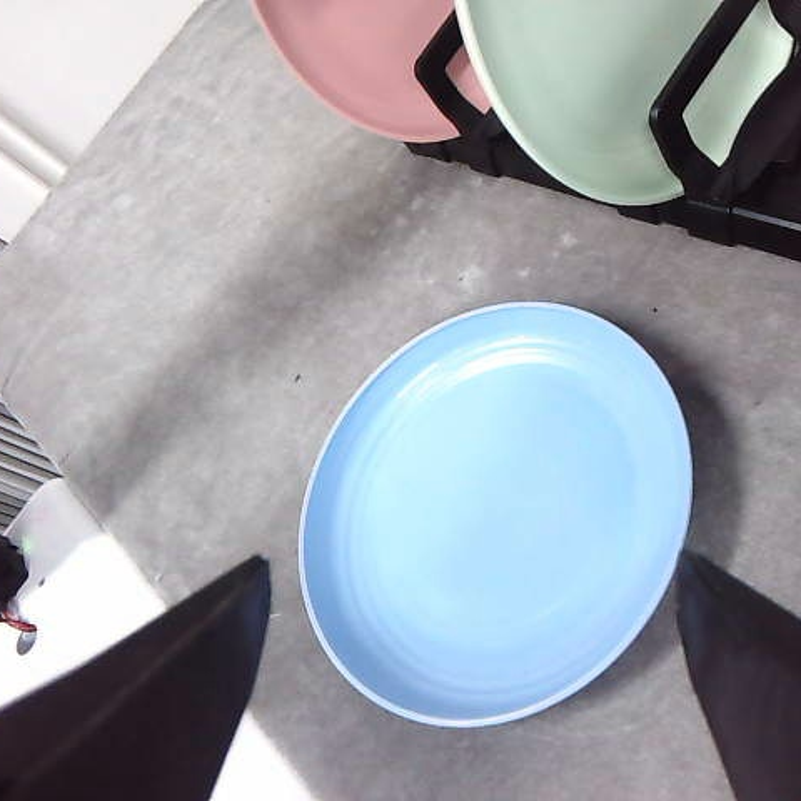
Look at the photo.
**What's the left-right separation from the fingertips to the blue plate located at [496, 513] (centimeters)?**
1.2 cm right

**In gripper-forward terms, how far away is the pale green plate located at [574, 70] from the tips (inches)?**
10.3 in

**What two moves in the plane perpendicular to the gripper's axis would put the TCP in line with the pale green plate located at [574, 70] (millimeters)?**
46 mm right, 86 mm up

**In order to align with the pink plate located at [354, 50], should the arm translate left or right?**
left

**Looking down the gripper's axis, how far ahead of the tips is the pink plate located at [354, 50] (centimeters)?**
38.3 cm

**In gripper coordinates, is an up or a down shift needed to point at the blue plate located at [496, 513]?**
down

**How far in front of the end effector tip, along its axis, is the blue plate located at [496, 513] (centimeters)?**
20.8 cm

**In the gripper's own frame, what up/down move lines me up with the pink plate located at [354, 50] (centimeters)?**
10.2 cm up

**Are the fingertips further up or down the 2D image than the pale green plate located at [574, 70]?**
down

